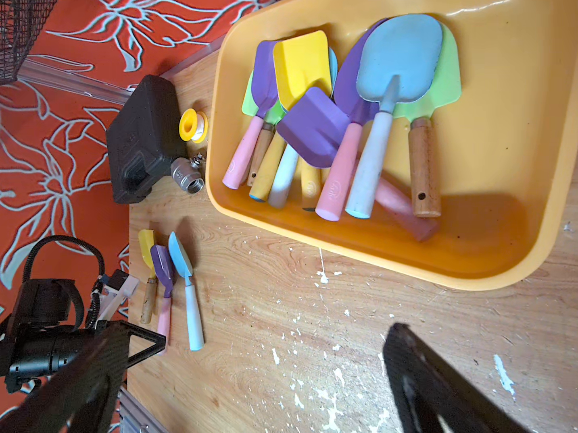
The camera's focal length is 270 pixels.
Query: If the picture stays fixed, which way must the frame move to put the blue-bladed shovel at (400,62) in the centre, left or right?
Result: right
Query: Seen through the back of a slide of this image, which side holds the yellow-orange storage box at (506,117), left or right?
Result: left
